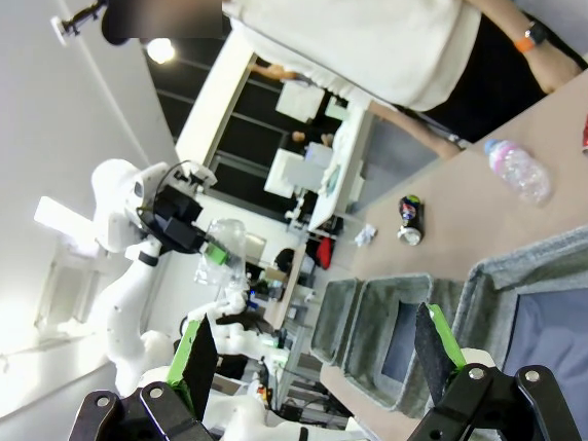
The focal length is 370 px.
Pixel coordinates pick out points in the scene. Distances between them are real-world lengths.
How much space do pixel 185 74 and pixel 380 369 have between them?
7170 millimetres

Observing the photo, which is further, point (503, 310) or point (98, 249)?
point (98, 249)

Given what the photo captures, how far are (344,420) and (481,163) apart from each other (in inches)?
90.94

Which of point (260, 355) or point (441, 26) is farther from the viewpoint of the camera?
point (260, 355)

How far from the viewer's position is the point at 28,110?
170.7cm

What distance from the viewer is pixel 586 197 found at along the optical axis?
0.349 meters

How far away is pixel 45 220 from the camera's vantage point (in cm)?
222.4

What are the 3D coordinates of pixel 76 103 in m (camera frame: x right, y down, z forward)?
(-1.475, -0.791, 2.182)

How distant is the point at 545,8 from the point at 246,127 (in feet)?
19.094

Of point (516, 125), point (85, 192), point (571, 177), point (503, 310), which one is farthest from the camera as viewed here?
point (85, 192)

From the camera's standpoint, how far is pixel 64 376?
2.884 m

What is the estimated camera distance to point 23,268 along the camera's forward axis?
81.30 inches

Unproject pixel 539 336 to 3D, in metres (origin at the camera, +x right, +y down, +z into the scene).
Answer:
(0.281, 0.134, 0.356)

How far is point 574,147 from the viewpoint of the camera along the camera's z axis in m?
0.388

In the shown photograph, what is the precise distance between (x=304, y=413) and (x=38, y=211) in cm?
224.3

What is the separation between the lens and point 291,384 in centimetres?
246.3

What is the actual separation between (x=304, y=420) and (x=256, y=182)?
501.4 centimetres

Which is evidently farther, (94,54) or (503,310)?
(94,54)

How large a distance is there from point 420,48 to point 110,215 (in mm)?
635

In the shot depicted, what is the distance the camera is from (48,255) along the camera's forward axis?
2.367 m

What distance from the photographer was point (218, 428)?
923mm

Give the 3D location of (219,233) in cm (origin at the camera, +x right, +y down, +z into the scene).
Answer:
(-11.8, 2.1, 59.1)

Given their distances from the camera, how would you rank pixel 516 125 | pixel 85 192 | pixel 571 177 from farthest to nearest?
pixel 85 192
pixel 516 125
pixel 571 177
